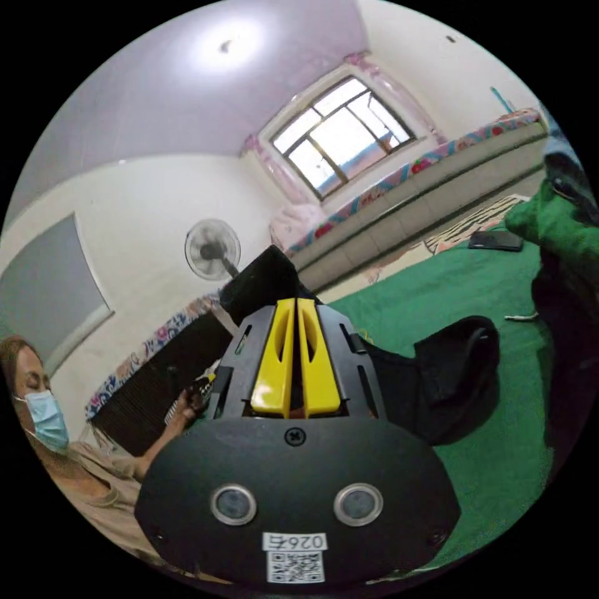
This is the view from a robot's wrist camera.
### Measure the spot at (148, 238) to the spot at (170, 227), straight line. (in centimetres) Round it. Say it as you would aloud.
twenty-nine centimetres

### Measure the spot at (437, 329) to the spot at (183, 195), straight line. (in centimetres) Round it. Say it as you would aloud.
two hundred sixty-eight centimetres

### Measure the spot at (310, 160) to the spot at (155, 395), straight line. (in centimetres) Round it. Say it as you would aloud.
four hundred six centimetres

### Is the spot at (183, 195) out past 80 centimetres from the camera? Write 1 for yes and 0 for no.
1

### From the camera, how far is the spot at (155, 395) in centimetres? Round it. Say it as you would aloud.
ninety centimetres

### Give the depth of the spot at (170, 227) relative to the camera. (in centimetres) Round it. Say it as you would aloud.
one hundred fifty centimetres

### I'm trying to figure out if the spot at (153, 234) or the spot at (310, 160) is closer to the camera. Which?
the spot at (153, 234)

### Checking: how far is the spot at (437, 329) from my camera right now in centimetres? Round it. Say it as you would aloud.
thirty-two centimetres

